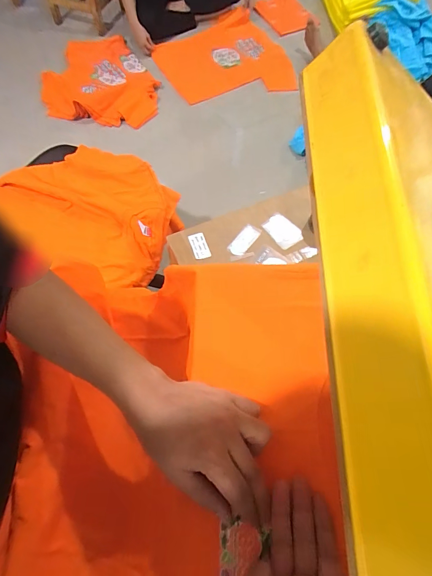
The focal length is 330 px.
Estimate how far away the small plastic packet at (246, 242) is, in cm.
71.3
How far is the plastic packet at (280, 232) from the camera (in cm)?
73.0
